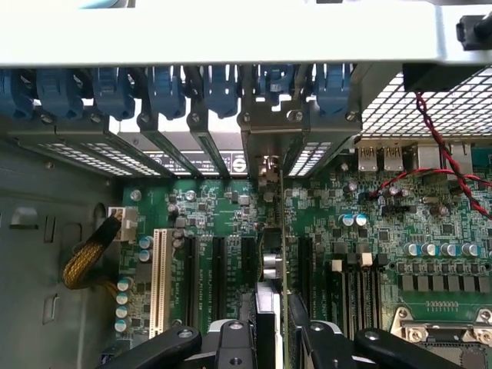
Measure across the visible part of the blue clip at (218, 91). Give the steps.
Physical size ≈ 1.1 cm
Opposite edges: (205, 92), (236, 90)
Size in the image = √((236 - 205)² + (92 - 90)²) = 31 px
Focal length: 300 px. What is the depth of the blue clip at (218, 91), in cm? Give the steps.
Depth = focal length × physical size / size in the image = 300 × 1.1 / 31 = 10.6 cm
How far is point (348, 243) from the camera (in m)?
0.218
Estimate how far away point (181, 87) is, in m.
0.113
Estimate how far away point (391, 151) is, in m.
0.210
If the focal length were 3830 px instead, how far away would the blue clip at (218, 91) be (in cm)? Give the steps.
Depth = focal length × physical size / size in the image = 3830 × 1.1 / 31 = 135.9 cm
